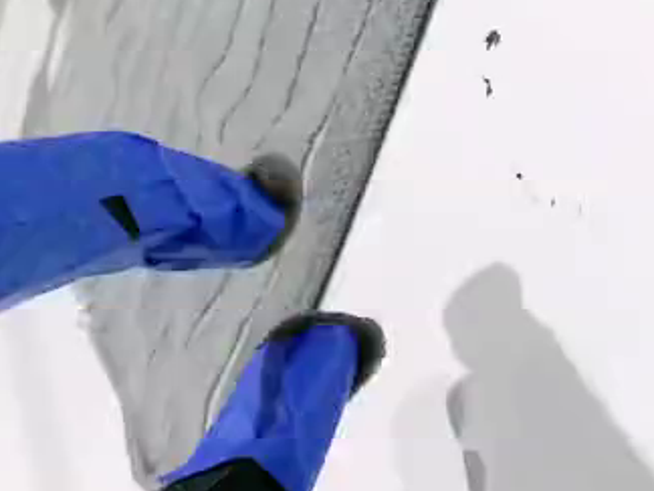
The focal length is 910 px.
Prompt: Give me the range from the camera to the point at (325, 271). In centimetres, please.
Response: about 19.6 cm

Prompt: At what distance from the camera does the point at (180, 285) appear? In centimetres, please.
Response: about 26.4 cm

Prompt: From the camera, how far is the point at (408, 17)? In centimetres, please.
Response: about 18.0 cm

